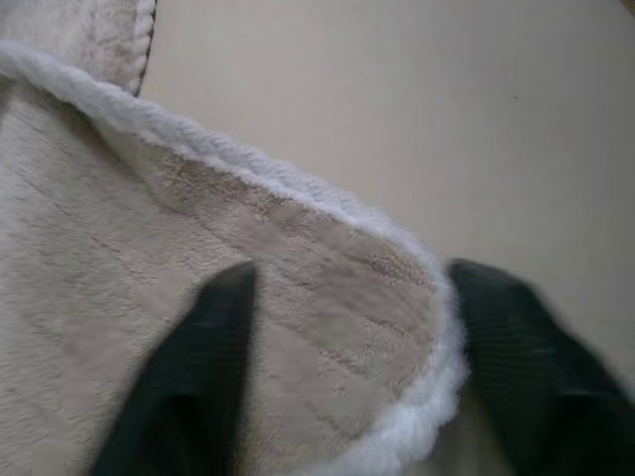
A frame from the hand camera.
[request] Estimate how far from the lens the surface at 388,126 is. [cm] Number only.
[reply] 10.7
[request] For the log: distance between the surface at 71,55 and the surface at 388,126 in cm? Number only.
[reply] 11.4
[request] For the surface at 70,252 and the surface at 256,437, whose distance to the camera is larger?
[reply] surface at 70,252
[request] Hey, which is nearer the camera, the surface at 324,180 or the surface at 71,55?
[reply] surface at 324,180
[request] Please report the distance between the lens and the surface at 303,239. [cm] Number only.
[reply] 10.0
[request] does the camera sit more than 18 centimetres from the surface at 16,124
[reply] no
